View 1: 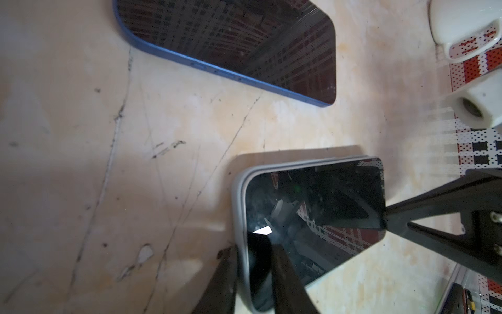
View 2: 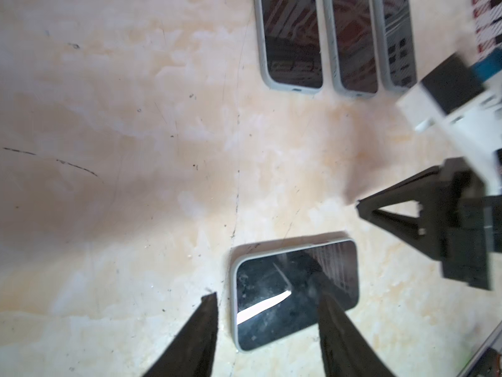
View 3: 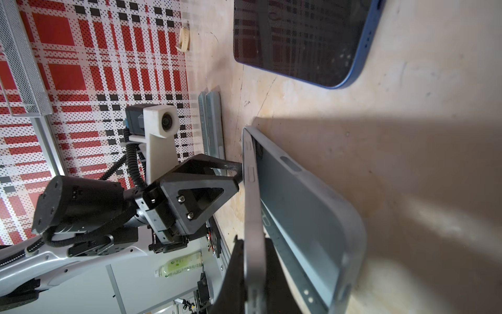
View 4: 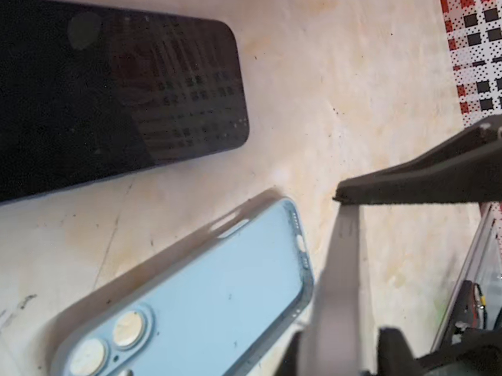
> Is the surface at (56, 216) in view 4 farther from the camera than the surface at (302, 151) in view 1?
yes
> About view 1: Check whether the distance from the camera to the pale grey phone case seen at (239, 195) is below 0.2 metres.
yes
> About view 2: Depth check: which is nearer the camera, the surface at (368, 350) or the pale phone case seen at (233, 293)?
surface at (368, 350)
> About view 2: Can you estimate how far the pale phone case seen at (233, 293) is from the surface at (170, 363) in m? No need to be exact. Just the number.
0.13
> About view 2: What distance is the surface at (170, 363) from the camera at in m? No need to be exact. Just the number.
0.06
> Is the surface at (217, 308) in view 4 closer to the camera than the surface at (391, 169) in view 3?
no
